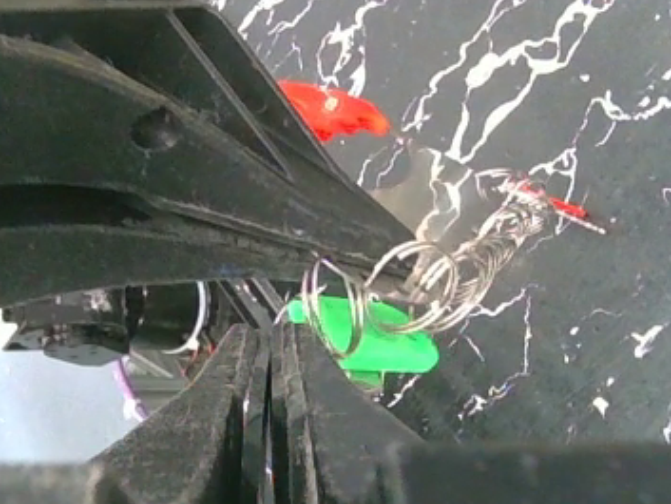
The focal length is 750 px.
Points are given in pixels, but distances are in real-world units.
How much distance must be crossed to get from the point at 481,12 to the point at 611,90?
90 mm

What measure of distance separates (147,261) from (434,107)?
299mm

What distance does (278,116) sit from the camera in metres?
0.179

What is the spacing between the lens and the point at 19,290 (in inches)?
4.98

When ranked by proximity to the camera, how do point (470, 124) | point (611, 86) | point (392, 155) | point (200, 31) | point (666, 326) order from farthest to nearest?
1. point (392, 155)
2. point (470, 124)
3. point (611, 86)
4. point (666, 326)
5. point (200, 31)

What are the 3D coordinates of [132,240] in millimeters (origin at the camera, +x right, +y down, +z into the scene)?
(-38, -2, 137)

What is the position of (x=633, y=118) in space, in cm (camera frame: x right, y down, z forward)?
(13.3, -6.0, 34.1)

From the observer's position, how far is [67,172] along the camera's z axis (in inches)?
4.60

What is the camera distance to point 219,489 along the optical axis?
0.074 m

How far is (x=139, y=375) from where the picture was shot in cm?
57.0

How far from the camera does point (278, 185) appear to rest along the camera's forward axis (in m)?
0.148

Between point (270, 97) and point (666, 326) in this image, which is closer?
point (270, 97)

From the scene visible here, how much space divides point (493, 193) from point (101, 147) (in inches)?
11.22

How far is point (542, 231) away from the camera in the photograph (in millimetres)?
365

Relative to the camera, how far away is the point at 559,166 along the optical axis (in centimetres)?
36.2

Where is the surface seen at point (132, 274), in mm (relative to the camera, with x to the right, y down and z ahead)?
(-40, 4, 143)

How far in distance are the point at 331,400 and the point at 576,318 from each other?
0.271 metres

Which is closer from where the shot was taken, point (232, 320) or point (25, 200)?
point (25, 200)

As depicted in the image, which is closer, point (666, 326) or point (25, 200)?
point (25, 200)

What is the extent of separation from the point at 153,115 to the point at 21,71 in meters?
0.030

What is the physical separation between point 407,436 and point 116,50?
0.096m

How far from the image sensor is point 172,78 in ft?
0.524

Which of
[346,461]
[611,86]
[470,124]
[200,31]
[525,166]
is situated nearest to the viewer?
[346,461]
